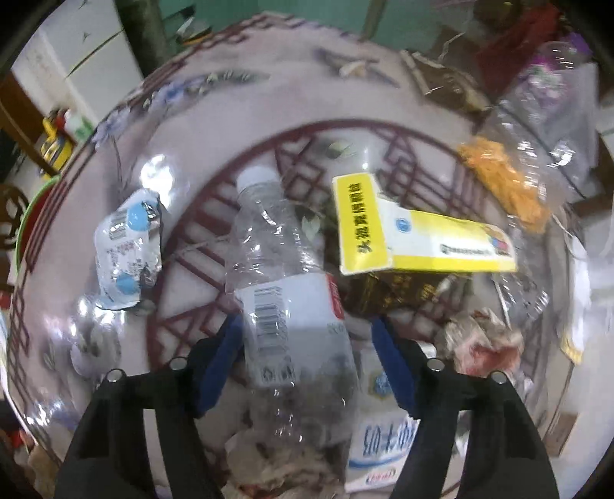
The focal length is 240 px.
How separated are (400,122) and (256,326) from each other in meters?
0.248

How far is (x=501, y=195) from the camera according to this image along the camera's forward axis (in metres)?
0.194

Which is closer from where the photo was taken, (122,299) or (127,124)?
(122,299)

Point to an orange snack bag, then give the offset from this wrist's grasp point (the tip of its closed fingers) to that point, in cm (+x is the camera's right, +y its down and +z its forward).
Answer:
(503, 180), offset (21.9, -12.4, 5.7)

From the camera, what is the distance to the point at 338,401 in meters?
0.102

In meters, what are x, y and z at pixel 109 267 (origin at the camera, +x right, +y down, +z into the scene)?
(-0.143, 0.006, 0.125)

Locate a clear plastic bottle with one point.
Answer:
(280, 276)

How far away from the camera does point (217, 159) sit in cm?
18.0

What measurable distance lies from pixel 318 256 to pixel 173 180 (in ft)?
0.459

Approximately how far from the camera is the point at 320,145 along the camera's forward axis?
0.635ft

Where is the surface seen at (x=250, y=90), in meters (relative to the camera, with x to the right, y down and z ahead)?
(-0.063, -0.183, 0.205)

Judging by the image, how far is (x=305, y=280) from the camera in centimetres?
11.3

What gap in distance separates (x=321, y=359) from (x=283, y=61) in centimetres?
32.6

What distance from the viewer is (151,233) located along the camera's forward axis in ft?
0.461

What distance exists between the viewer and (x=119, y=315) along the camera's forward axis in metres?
0.141

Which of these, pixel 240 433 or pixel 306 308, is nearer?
pixel 306 308

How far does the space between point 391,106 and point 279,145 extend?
148 mm

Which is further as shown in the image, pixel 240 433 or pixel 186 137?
pixel 186 137

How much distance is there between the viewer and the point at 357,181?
0.148 metres

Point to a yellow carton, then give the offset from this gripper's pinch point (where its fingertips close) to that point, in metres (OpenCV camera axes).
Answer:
[415,234], offset (0.061, -0.050, -0.003)
